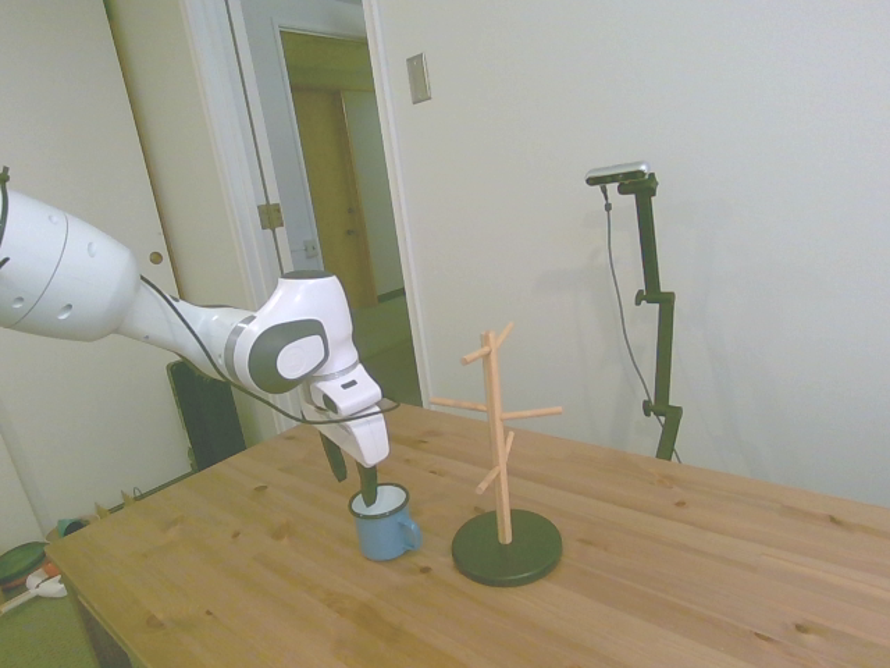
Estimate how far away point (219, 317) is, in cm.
68.6
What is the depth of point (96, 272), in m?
0.464
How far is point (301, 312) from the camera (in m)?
0.669
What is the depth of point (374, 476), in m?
0.786
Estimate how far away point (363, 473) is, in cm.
76.9
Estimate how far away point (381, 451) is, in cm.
72.7
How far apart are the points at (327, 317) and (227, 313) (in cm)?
12.5
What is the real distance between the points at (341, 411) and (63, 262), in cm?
34.4
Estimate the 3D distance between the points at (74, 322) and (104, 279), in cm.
4.4
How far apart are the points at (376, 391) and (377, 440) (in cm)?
6.4
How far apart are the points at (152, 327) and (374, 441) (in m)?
0.298
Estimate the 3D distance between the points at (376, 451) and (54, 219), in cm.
43.3
